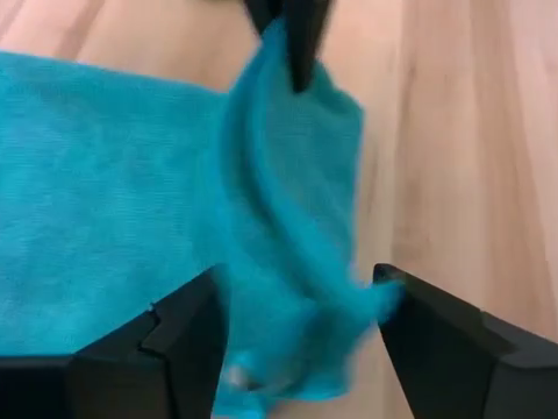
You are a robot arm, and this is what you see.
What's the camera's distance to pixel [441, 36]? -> 9.2 in
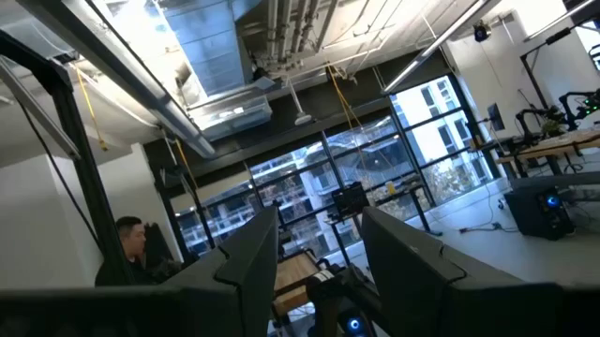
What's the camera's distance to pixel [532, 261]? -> 109.6 in
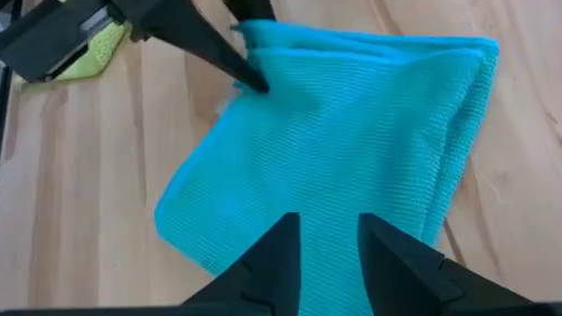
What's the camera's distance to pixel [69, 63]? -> 6.5 in
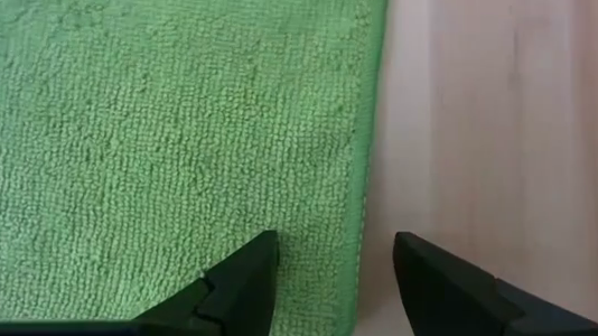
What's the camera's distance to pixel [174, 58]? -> 4.4 in
